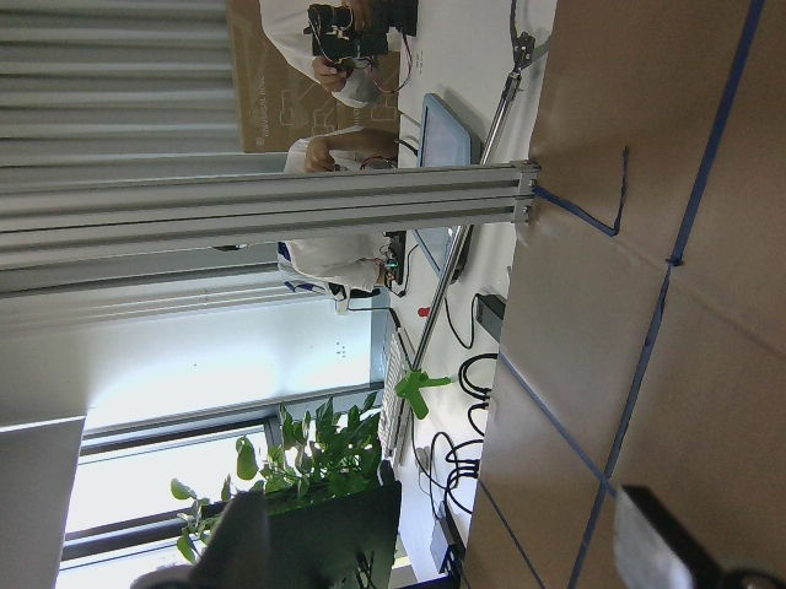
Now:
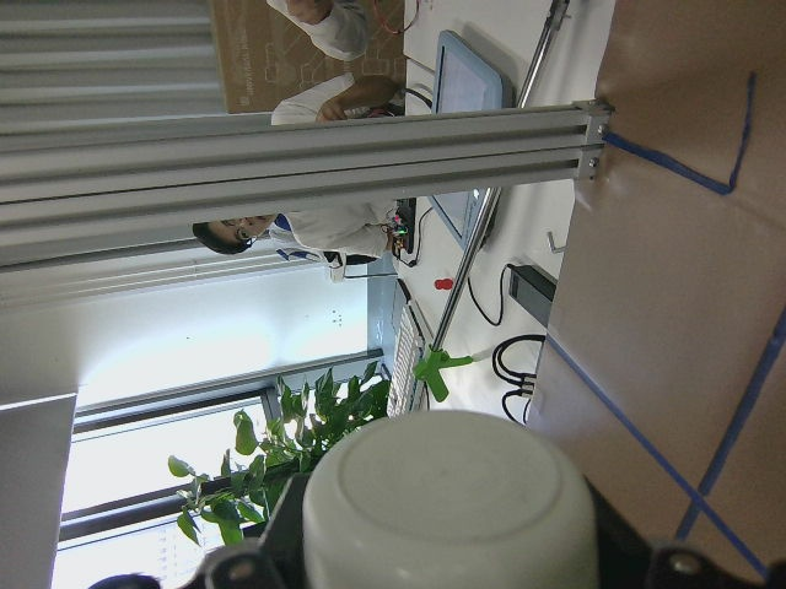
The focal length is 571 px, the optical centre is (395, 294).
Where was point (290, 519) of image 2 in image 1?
on the gripper
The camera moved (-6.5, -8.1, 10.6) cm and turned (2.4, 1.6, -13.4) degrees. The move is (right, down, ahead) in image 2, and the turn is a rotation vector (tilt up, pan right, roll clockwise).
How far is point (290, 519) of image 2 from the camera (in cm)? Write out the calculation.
In image 1: it moves with the camera, so can't triangulate
Estimated depth ≈ 12.7 cm
